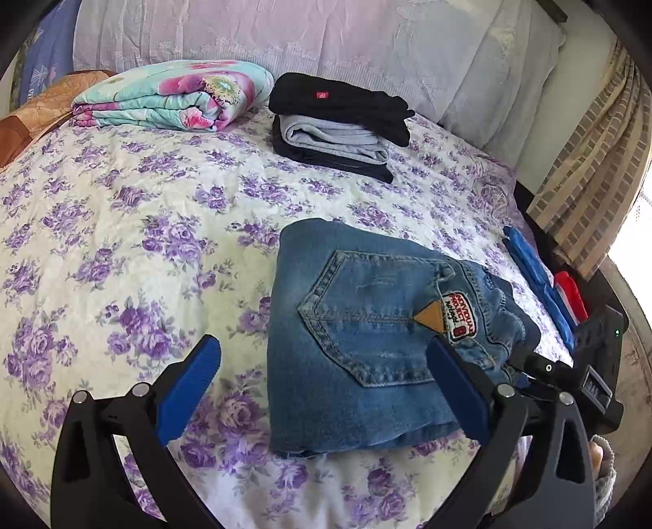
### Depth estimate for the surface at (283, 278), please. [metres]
I'd estimate 0.171 metres.

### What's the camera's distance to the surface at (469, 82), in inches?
Its depth is about 23.1 inches.

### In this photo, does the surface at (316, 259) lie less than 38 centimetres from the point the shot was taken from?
yes

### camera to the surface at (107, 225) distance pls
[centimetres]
It's 17.5 centimetres away.

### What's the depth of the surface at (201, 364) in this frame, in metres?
0.089 metres.

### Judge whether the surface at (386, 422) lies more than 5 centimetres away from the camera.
yes

